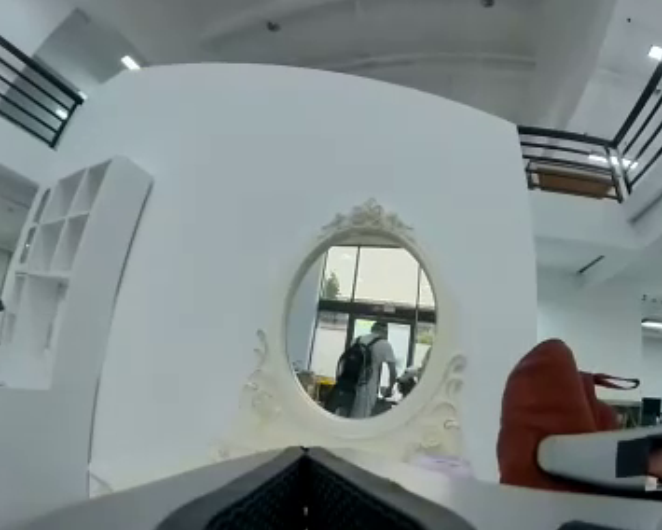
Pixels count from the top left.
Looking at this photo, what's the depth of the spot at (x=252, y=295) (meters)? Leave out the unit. 0.910
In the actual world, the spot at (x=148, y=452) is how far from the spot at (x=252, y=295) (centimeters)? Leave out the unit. 75.7
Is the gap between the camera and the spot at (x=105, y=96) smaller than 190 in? yes
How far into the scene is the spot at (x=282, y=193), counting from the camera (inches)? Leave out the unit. 41.0
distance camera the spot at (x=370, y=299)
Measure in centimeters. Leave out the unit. 86.4
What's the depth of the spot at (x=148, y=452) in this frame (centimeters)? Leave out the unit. 79.8
